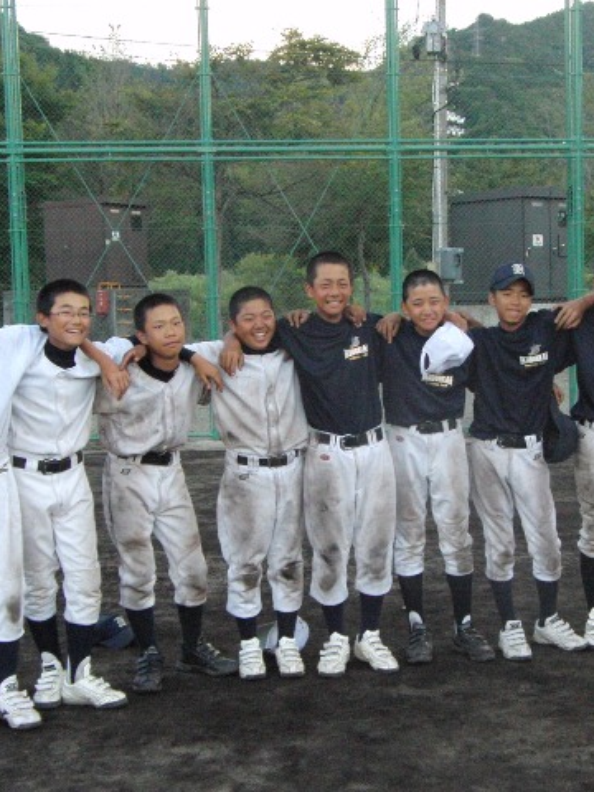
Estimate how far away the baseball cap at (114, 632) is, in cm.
589.4
